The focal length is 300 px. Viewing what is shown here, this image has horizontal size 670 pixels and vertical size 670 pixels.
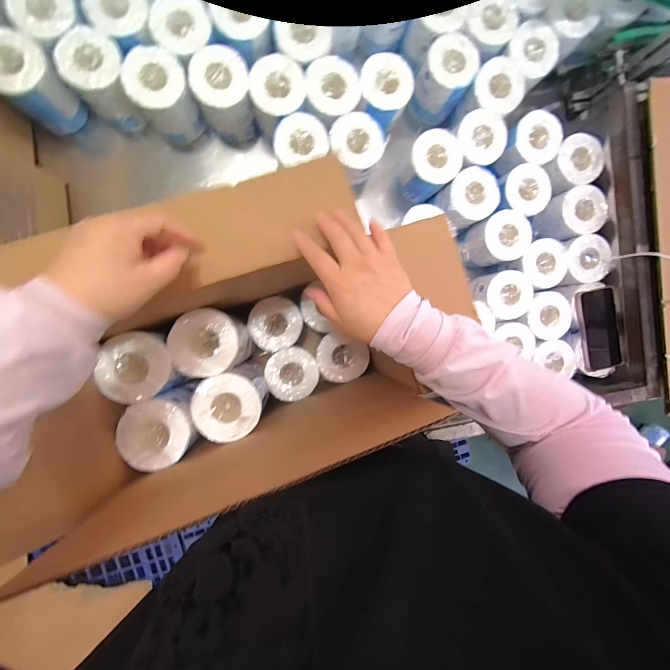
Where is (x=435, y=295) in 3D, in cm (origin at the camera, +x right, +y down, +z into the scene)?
(13.1, -5.1, 39.0)

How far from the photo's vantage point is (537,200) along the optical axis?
1.963 feet

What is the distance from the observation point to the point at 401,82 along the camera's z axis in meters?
0.55

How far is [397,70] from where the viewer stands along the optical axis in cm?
53.9

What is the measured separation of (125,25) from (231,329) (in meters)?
0.55

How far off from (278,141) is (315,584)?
2.013 feet

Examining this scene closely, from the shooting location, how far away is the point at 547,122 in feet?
1.89

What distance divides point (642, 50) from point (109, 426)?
3.705 feet

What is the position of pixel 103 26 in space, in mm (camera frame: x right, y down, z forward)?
(-384, -512, 495)

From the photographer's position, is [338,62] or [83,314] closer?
[83,314]

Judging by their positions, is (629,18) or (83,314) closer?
(83,314)

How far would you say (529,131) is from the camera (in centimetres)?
58.2

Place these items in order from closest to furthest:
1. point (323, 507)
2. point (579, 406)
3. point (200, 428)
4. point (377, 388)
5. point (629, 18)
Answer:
point (323, 507) < point (579, 406) < point (200, 428) < point (377, 388) < point (629, 18)

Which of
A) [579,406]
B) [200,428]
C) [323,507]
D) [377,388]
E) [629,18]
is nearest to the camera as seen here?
[323,507]

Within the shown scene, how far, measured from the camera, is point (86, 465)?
373 millimetres

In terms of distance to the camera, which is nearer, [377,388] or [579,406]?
[579,406]

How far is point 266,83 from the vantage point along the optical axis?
1.685 feet

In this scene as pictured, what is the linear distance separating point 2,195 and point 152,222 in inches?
16.97

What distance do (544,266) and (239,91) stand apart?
0.66 m

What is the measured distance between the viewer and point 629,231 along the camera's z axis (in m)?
0.58

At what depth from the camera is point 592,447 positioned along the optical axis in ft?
0.81

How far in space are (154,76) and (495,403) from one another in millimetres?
701

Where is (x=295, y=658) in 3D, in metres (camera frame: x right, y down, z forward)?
(-0.019, 0.154, 0.142)
